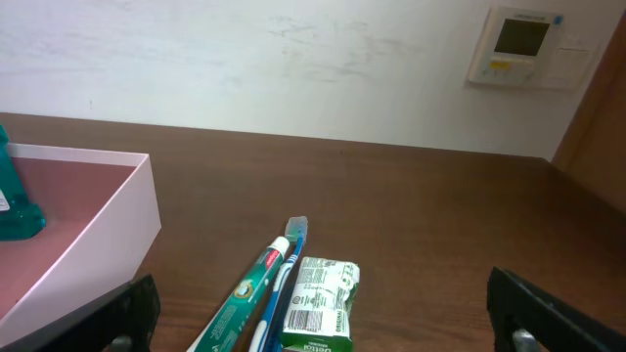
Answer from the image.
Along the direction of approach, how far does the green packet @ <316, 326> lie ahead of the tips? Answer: 9.6 centimetres from the fingertips.
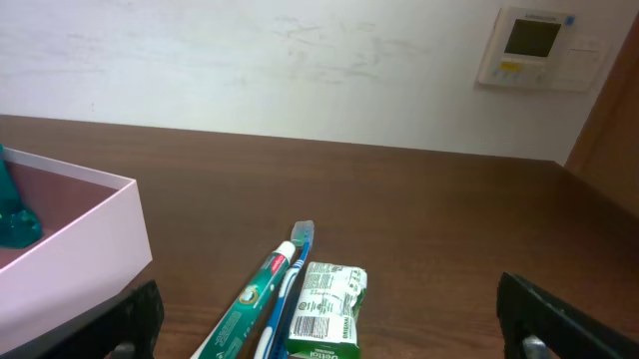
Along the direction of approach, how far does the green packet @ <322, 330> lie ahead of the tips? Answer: 9.8 centimetres from the fingertips.
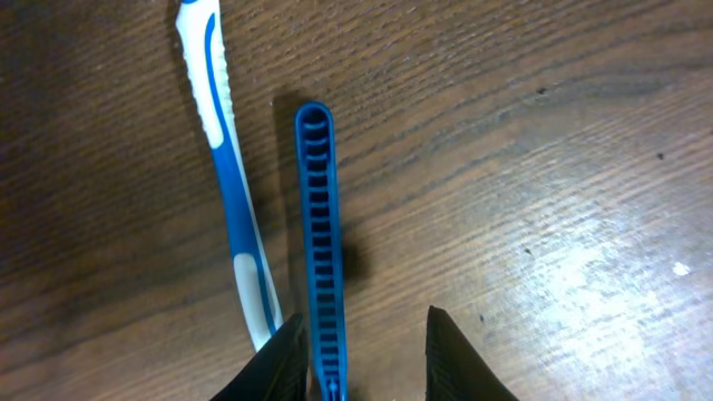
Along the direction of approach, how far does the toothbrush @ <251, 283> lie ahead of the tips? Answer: 1.7 centimetres from the fingertips.
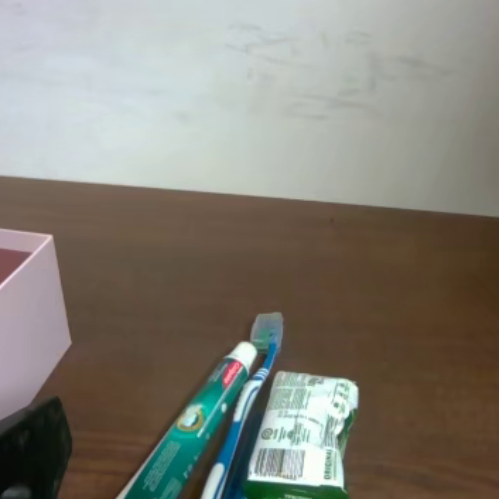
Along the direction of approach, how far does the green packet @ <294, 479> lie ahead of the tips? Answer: 9.1 centimetres from the fingertips.
